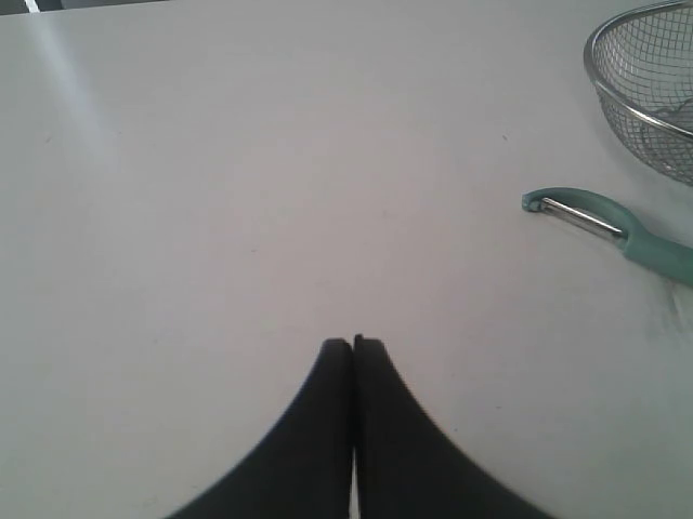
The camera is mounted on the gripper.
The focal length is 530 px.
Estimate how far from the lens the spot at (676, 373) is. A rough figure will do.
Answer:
approx. 248 mm
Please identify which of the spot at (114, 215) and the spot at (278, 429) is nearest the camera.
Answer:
the spot at (278, 429)
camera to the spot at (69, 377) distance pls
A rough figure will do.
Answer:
approx. 266 mm
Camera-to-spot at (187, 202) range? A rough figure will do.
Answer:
approx. 366 mm
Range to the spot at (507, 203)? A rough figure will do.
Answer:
approx. 345 mm
